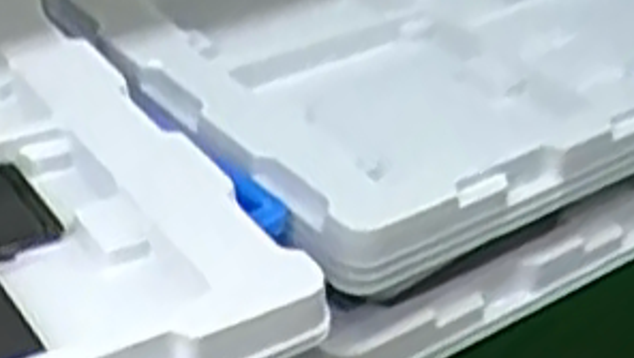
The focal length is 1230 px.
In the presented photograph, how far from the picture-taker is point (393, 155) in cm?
41.2

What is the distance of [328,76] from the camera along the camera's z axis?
0.45 metres

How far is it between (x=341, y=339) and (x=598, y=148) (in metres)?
0.12

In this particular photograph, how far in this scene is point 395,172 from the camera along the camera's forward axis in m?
0.40

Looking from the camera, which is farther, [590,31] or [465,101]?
[590,31]

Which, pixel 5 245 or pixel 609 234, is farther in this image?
pixel 609 234

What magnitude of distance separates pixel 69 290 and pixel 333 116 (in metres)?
0.13

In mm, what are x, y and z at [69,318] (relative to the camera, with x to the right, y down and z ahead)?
(-62, 35, 319)

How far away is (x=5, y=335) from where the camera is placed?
31.2cm

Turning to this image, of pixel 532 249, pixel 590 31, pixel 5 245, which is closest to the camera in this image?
pixel 5 245

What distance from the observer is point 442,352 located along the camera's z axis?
0.41 meters

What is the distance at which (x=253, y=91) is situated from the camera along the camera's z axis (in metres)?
0.44

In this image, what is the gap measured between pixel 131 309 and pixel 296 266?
0.04 metres

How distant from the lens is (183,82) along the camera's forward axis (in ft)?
1.45

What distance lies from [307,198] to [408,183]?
0.04m

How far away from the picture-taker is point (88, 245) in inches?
13.56

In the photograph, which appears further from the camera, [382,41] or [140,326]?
[382,41]

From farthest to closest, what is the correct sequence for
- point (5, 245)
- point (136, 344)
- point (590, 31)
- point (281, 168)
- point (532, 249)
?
point (590, 31) > point (532, 249) > point (281, 168) > point (5, 245) > point (136, 344)

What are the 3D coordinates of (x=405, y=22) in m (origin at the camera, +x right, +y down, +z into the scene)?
(0.036, -0.064, 0.503)

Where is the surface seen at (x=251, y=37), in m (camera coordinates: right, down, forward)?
(-0.025, -0.055, 0.482)

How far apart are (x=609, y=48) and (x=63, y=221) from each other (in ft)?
0.81

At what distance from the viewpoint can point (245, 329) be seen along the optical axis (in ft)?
1.02
